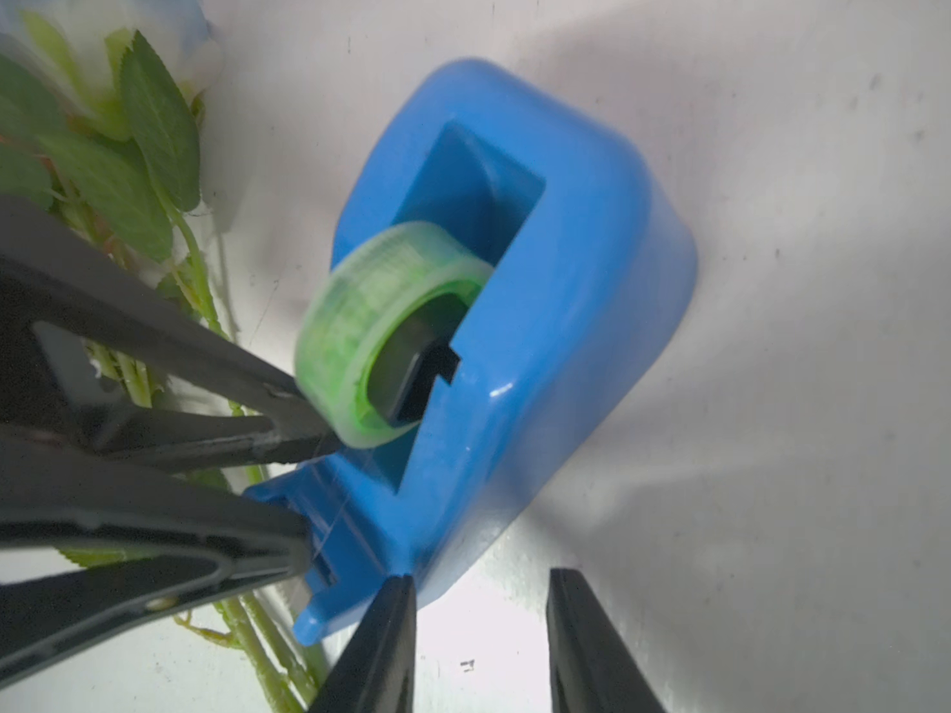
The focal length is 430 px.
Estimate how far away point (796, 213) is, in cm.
8.8
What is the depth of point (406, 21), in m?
0.142
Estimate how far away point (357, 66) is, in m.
0.153
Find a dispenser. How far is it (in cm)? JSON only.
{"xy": [575, 284], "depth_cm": 6.7}
